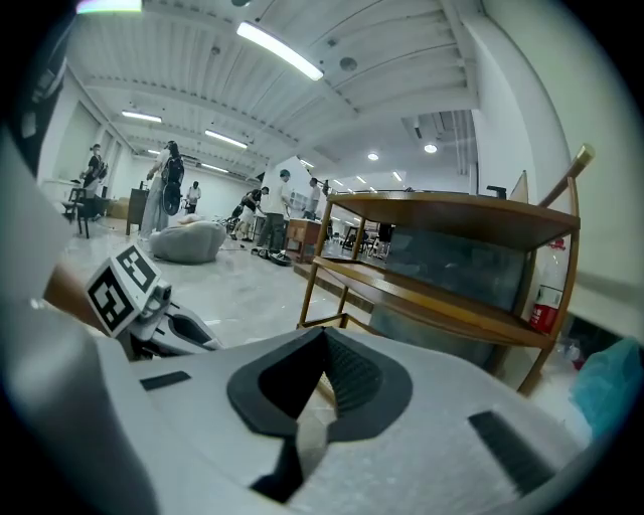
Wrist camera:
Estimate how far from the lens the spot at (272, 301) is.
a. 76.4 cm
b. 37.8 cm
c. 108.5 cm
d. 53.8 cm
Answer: c.
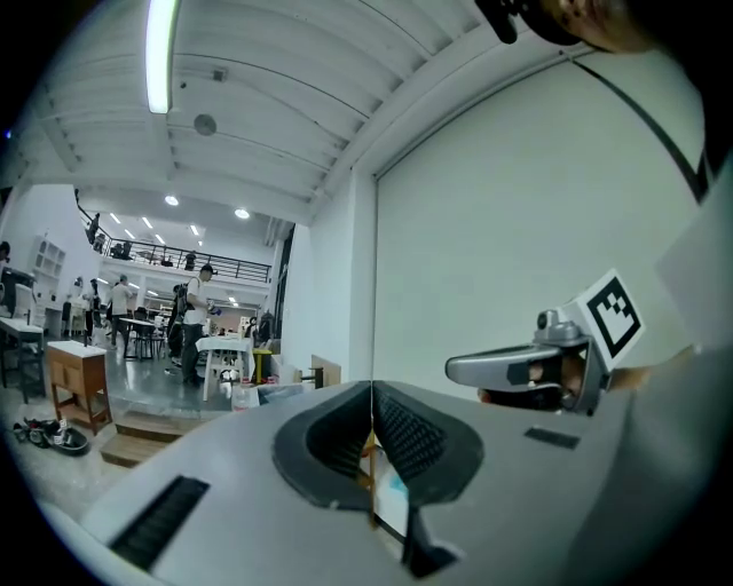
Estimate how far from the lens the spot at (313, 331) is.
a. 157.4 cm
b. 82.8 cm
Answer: a.
